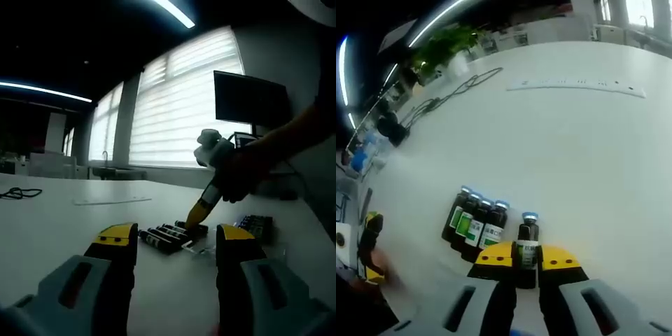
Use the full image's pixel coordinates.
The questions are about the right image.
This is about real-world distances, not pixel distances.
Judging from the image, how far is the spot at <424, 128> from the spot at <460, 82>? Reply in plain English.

29.0 cm or so.

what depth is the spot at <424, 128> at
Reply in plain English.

Roughly 39.5 cm.

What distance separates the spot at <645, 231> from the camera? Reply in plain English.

7.7 cm from the camera.

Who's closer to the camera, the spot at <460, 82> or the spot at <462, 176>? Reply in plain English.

The spot at <462, 176> is nearer the lens.

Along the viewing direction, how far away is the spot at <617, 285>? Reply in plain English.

Approximately 6.6 cm.

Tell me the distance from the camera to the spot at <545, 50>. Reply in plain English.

The spot at <545, 50> sits about 44.5 cm away.

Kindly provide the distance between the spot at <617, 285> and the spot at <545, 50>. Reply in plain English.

Around 69.8 cm, point to point.

